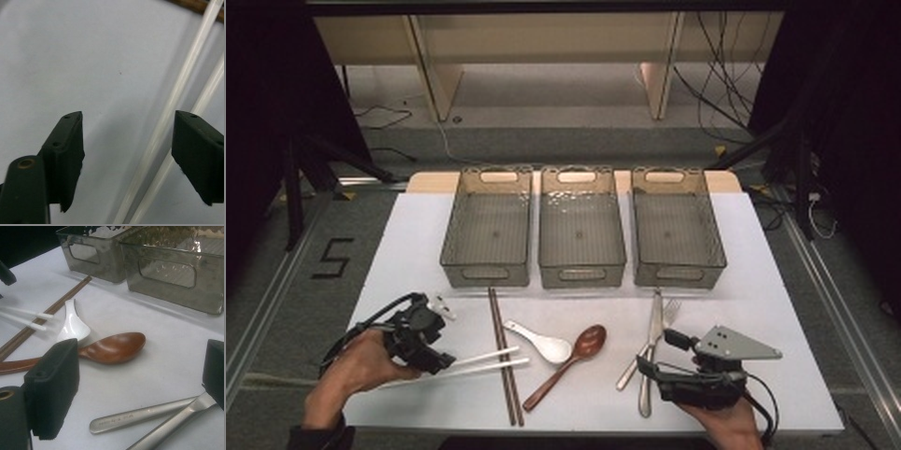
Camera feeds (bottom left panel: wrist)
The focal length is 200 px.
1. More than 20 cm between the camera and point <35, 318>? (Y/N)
Y
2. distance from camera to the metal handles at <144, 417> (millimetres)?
168 mm
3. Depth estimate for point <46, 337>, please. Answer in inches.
11.1 in
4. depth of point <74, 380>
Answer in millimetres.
92 mm
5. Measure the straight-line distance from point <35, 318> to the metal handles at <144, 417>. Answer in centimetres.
23.5 cm
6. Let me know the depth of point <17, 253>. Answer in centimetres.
102.0 cm
